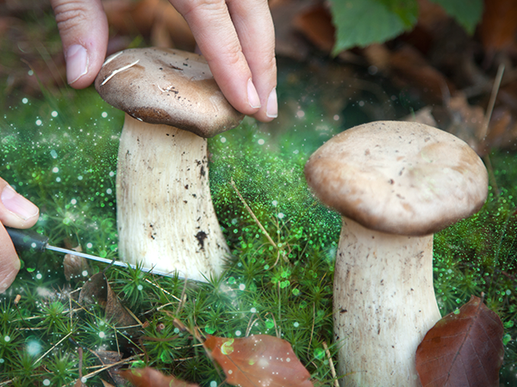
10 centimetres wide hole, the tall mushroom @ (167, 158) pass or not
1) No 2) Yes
2

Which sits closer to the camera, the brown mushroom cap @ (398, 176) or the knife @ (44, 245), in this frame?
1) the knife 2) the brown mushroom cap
2

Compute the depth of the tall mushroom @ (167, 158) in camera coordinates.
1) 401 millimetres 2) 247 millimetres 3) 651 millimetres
2

